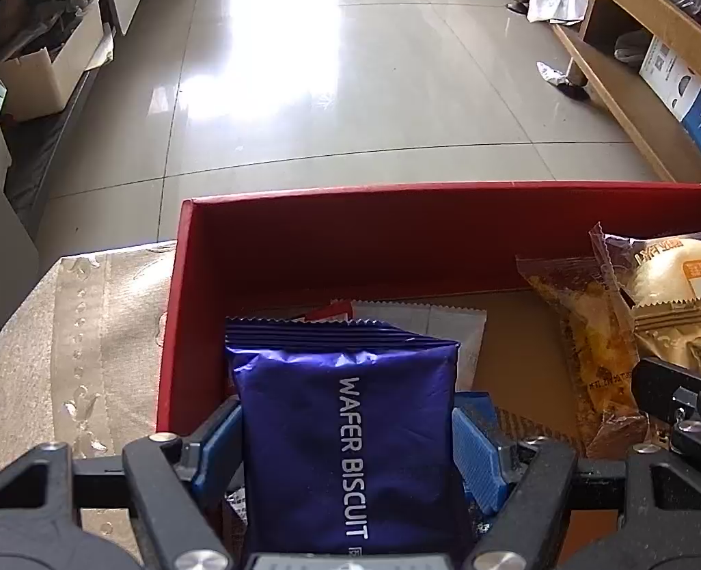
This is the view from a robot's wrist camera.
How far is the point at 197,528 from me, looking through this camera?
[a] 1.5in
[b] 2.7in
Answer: b
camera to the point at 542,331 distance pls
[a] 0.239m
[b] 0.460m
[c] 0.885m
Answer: a
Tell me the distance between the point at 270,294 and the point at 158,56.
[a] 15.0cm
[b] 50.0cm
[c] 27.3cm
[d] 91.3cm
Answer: d
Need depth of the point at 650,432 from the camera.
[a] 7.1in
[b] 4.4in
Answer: a
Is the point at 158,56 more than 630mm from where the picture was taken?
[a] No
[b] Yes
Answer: b
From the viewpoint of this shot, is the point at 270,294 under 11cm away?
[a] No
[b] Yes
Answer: a
